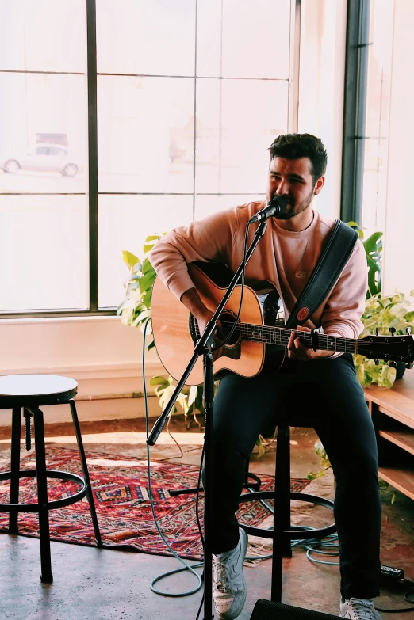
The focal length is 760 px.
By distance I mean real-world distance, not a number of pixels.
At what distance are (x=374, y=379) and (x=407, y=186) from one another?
1.02m

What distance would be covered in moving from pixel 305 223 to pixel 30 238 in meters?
2.26

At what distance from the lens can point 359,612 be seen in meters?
2.01

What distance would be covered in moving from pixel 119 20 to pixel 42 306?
1630 mm

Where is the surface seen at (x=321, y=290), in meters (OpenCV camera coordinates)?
(0.35, -0.06, 2.31)

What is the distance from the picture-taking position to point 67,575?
2.48m

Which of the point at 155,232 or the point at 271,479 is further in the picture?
the point at 155,232

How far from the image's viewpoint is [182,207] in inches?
173

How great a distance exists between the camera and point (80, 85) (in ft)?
13.7

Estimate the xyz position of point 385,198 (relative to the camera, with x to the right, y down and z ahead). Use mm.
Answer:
(852, -535, 3645)

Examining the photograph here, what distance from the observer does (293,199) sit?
2.30 meters

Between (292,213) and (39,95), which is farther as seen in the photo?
(39,95)

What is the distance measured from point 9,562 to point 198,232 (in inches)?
50.1

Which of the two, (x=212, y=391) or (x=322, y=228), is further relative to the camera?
(x=322, y=228)

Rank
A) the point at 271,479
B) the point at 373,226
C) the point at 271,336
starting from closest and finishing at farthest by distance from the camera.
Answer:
the point at 271,336, the point at 271,479, the point at 373,226

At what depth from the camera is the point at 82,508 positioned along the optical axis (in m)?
3.01

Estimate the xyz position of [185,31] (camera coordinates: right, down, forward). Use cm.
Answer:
(-12, -156, 425)

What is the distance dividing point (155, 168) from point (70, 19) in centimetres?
91

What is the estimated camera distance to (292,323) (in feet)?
7.54

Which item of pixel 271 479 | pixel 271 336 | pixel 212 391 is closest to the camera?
pixel 212 391

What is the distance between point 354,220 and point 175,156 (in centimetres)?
108

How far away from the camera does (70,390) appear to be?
251 cm

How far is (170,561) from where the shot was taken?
2.58 metres
